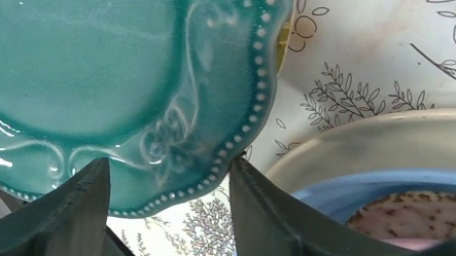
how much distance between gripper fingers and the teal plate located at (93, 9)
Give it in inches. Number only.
2.6
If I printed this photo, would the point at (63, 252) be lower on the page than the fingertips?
yes
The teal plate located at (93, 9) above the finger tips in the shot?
yes
